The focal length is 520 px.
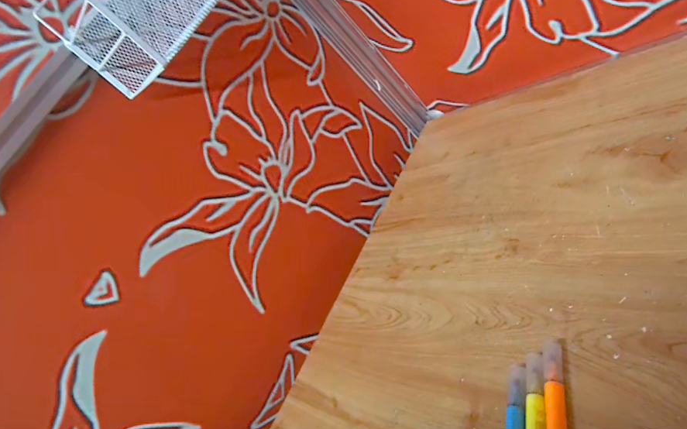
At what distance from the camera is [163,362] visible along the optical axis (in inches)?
26.28

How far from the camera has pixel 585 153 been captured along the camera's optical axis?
53.4 centimetres

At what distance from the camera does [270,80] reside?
782 mm

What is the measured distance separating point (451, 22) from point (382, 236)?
0.966ft

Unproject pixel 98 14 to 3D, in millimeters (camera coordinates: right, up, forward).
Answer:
(-238, 184, 555)

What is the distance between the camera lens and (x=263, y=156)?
76.4cm

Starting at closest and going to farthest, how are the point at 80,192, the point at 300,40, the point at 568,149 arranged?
the point at 568,149, the point at 80,192, the point at 300,40

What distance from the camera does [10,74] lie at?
615 mm

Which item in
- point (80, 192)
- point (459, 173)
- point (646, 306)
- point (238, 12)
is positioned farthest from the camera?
point (238, 12)

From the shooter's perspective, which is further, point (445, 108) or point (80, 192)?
point (445, 108)

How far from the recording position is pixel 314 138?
2.659 feet

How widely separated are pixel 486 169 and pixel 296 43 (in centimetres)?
34.8

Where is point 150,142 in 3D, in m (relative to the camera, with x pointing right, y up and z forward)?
(-0.237, 0.082, 0.686)

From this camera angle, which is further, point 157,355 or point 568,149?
point 157,355

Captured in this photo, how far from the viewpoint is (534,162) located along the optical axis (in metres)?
0.589

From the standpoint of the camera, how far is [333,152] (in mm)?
827

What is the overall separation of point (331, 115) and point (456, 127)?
0.639ft

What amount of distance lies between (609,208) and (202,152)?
507mm

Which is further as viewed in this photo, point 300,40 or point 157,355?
point 300,40

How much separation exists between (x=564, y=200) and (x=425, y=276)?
18.4 cm

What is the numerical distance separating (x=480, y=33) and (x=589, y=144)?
24.6 cm

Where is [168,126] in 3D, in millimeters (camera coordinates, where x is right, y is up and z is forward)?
(-219, 103, 700)

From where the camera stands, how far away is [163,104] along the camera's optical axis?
69.8cm
